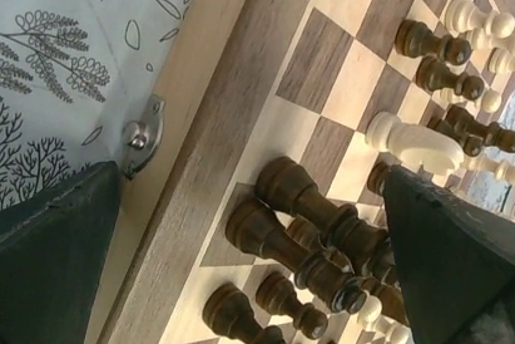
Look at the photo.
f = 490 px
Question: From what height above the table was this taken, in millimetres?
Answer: 121

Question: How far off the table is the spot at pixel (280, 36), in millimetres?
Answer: 25

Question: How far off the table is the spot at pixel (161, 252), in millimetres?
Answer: 24

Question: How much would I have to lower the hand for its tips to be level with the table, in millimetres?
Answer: 32

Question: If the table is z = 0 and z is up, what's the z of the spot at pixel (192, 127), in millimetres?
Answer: 22

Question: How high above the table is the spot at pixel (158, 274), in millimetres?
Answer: 24

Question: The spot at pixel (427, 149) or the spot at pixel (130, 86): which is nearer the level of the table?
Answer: spot at pixel (130, 86)

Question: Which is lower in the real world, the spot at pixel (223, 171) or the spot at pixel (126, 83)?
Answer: spot at pixel (126, 83)

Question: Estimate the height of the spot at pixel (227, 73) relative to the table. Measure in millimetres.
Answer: 24

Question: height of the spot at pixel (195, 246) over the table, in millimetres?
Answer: 24

